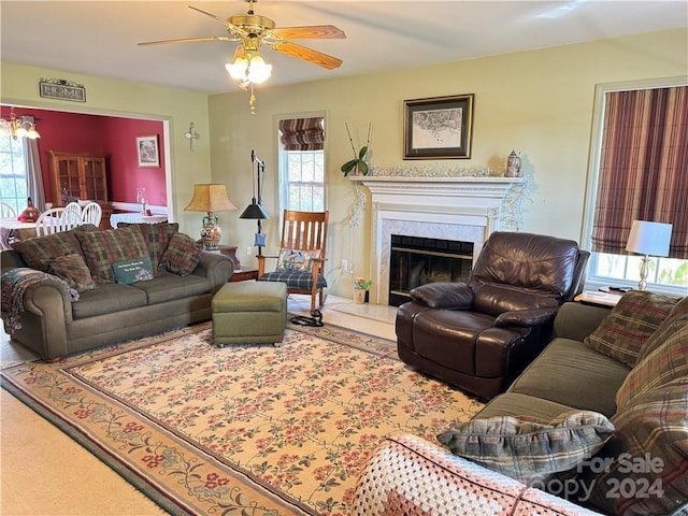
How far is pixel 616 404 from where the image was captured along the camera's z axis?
1838 mm

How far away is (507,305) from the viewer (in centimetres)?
334

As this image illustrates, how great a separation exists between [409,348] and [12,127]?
693cm

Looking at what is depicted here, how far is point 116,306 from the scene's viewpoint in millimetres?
3828

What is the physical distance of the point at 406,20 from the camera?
3240 millimetres

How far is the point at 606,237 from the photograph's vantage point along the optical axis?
3797mm

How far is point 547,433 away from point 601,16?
3008 mm

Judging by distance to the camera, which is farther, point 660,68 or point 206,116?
point 206,116

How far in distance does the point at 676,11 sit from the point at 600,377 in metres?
2.44

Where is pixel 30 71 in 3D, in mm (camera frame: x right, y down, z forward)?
(-3182, -1894, 4793)

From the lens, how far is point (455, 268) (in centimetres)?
478

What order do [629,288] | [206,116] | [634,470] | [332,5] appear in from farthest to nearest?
[206,116]
[629,288]
[332,5]
[634,470]

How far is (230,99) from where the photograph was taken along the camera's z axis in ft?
20.4

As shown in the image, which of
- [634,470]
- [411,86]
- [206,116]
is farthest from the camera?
[206,116]

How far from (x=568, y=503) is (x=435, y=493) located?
0.32 m

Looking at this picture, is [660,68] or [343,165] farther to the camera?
[343,165]

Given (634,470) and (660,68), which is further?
(660,68)

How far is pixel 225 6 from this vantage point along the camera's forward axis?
2984mm

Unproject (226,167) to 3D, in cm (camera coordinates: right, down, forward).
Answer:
(-162, -125, 648)

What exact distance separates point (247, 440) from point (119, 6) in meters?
2.79

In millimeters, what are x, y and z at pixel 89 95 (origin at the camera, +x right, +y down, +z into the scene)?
(-2834, -1816, 5262)

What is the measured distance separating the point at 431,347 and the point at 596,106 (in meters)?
2.34

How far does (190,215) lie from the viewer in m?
6.47
